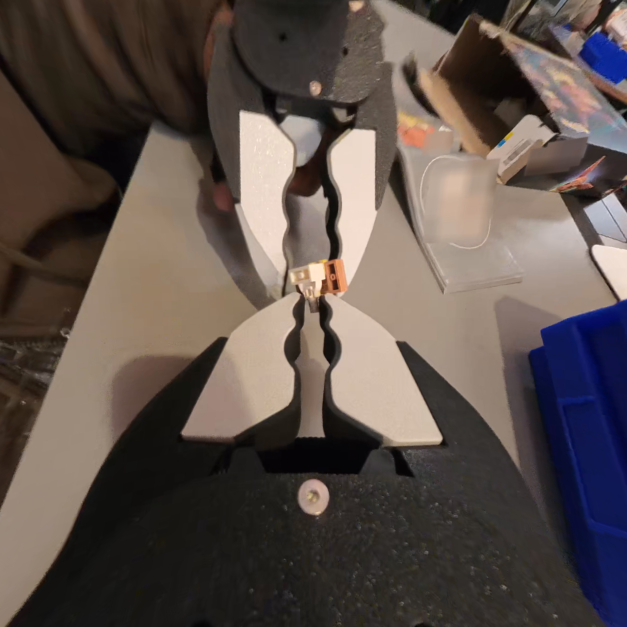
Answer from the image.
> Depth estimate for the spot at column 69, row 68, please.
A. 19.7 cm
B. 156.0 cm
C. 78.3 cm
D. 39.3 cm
A
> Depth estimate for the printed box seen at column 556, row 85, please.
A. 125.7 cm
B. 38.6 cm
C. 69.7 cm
B
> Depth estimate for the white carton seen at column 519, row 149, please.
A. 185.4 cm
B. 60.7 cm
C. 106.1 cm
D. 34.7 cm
D
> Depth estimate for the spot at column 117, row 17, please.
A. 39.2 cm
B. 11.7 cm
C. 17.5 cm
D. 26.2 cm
C
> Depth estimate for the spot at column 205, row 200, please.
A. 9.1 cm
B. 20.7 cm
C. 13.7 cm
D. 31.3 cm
B
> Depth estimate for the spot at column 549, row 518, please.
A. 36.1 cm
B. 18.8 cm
B
